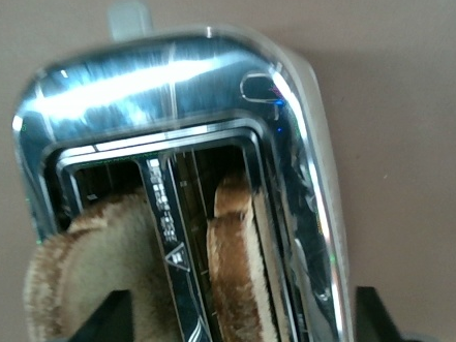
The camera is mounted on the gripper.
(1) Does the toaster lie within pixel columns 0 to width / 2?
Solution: Yes
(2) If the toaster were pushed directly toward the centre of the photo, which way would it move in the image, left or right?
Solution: Right
